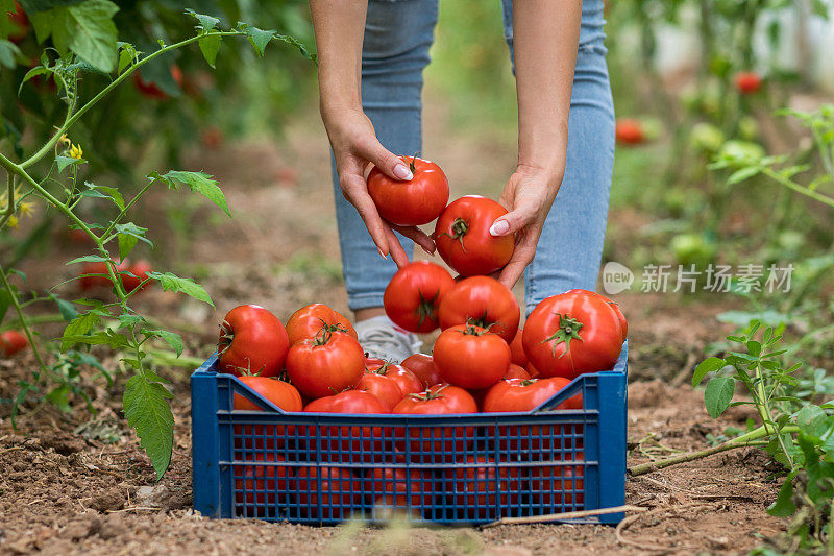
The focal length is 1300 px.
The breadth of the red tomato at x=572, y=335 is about 0.09 meters.
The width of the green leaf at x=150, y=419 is 0.04 meters.
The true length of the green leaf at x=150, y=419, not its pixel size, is 0.10 meters.
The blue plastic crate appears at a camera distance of 1.16 meters.
